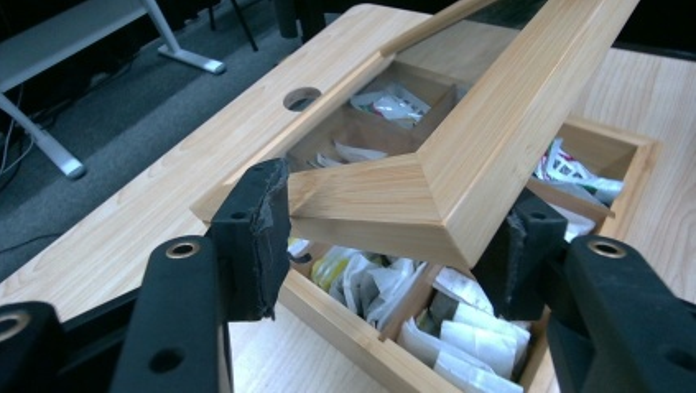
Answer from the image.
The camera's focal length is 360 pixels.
distance camera pixel [56, 45]
a. 1.51 m
b. 2.58 m
c. 0.52 m
d. 0.88 m

a

distance camera pixel [379, 375]
a. 0.32 m
b. 0.22 m

b

distance camera pixel [116, 58]
a. 1.91 m
b. 0.89 m

a

distance camera pixel [260, 250]
a. 0.05 m
b. 0.26 m
c. 0.08 m
d. 0.15 m

c

distance camera pixel [18, 173]
a. 1.48 m
b. 2.57 m

a

distance camera pixel [175, 55]
a. 0.93 m
b. 0.24 m
c. 1.84 m
d. 0.47 m

c

